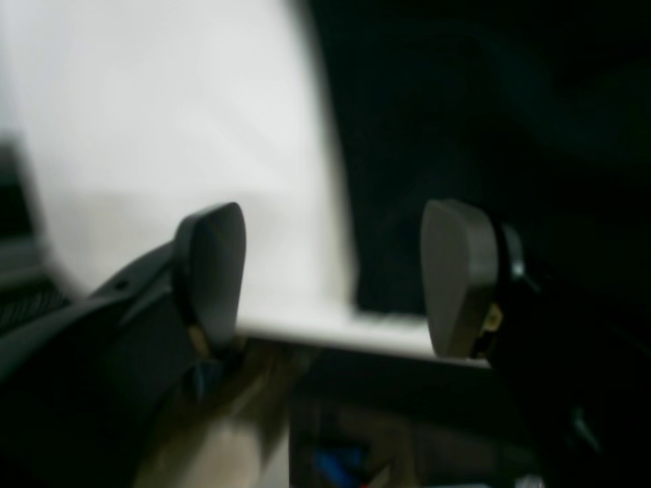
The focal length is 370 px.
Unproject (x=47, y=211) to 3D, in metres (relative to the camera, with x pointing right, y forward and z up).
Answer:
(-0.209, 0.286, 0.024)

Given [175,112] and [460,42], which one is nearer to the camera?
[460,42]

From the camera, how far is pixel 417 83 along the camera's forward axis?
0.545 feet

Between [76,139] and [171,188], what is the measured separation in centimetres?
8.3

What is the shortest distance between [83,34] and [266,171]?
156 mm

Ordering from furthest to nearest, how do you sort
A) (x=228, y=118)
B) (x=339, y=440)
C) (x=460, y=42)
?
(x=339, y=440) > (x=228, y=118) > (x=460, y=42)

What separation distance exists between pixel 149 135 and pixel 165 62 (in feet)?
0.148

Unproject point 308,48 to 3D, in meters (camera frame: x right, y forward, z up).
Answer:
(-0.008, 0.184, 0.097)

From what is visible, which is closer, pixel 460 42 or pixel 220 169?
pixel 460 42

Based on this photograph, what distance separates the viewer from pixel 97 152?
0.258 meters

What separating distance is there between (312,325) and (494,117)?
5.74 inches

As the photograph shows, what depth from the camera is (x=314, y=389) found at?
618 millimetres

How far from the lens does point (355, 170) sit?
0.188 m

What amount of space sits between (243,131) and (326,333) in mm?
126

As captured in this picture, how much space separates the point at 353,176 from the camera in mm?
190

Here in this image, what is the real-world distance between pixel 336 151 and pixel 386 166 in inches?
1.10

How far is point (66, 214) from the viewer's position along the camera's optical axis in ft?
0.920

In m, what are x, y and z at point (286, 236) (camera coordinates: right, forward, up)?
(-0.022, 0.214, 0.004)

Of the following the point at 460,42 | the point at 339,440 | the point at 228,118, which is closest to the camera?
the point at 460,42

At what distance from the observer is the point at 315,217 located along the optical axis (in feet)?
0.669

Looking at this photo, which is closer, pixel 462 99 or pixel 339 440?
pixel 462 99

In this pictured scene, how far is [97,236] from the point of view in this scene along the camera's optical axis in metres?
0.275

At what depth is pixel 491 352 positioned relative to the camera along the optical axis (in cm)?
8.5
